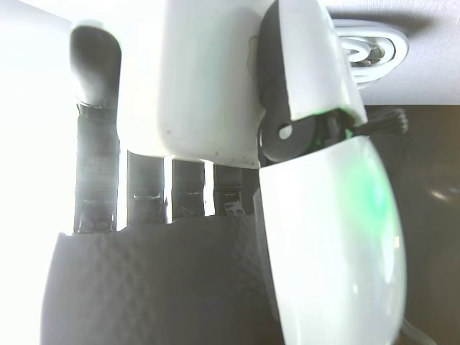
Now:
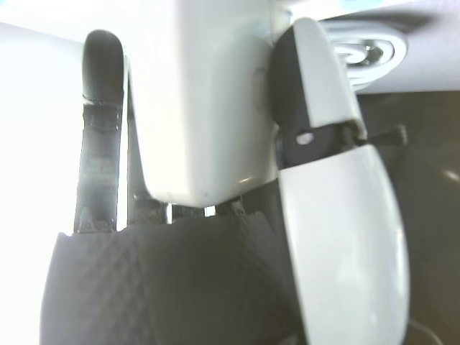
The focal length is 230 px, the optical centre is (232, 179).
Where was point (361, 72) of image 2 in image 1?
[363, 70]
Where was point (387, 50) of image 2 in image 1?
[389, 50]
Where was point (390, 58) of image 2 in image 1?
[391, 58]
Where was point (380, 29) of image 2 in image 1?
[383, 28]
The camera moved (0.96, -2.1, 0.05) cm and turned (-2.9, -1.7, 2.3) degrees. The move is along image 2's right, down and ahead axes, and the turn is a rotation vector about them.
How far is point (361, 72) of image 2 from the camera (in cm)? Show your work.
Same point in image 1: (363, 70)
Lens distortion: too large to triangulate
Depth ≈ 19.7 cm
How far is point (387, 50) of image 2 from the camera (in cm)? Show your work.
Same point in image 1: (389, 50)
Lens distortion: too large to triangulate
Depth ≈ 17.9 cm
